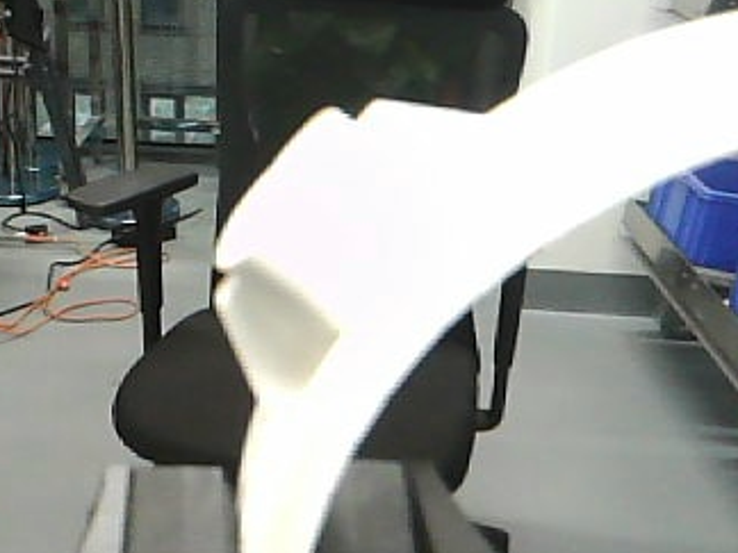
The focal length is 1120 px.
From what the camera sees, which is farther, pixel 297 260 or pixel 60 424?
pixel 60 424

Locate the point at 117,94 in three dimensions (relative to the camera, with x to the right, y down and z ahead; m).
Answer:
(-0.711, -0.518, 3.144)

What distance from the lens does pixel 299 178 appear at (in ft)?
0.32

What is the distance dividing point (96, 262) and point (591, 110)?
9.823 ft

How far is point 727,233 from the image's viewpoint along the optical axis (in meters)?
2.25

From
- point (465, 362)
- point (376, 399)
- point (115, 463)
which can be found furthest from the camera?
point (115, 463)

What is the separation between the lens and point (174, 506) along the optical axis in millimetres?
96

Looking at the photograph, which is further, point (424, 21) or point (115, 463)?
point (115, 463)

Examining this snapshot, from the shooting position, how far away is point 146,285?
1.69m

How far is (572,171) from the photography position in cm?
9.0

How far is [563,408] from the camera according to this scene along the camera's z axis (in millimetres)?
2441

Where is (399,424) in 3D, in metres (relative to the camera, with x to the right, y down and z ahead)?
(0.041, 0.198, 1.521)

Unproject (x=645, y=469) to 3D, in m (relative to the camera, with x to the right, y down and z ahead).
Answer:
(0.526, 0.370, 2.235)

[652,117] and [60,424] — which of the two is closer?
[652,117]

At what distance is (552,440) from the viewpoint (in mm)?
2309

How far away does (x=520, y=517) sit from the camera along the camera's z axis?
2.05 m

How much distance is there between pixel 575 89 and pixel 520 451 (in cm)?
221.5

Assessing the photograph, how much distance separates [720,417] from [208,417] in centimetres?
133.5

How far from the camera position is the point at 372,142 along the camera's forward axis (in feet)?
0.33

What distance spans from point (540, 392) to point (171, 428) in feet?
3.95

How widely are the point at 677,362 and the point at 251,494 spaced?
8.804 feet

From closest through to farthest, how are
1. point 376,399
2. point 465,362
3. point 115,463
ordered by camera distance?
point 376,399 < point 465,362 < point 115,463

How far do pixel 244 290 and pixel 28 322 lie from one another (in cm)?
266.7
